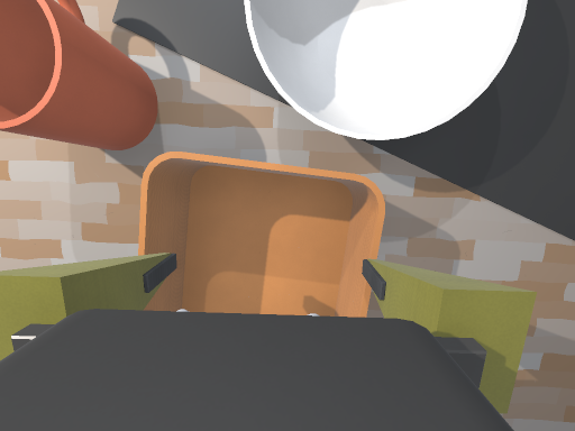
Is the bowl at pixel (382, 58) less than 30 centimeters away from the gripper tips or not?
Answer:
Yes.
Is the mug less than 32 centimeters away from the gripper tips or not?
Answer:
Yes.
Is the bin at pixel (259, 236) less than 10 centimeters away from the gripper tips or not?
Answer:
Yes.
Is pixel (183, 227) less than 16 centimeters away from the gripper tips or not?
Answer:
Yes.
Is pixel (29, 193) less than 10 centimeters away from the gripper tips or not?
Answer:
No.
Is pixel (348, 91) less than 9.3 centimeters away from the gripper tips or not?
Answer:
No.
